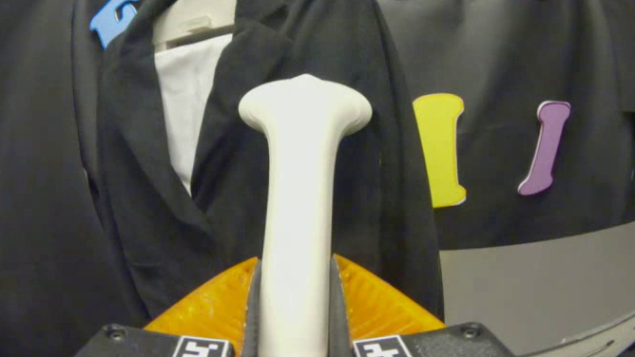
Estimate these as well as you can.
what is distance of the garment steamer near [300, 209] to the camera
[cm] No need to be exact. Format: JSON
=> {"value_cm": 14}
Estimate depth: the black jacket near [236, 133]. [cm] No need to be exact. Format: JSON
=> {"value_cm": 28}
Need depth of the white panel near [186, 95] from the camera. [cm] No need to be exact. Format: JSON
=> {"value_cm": 31}
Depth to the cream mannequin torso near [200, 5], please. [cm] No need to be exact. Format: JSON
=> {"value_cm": 29}
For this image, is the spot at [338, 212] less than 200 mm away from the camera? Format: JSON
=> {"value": false}
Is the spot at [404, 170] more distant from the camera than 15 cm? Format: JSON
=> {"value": true}
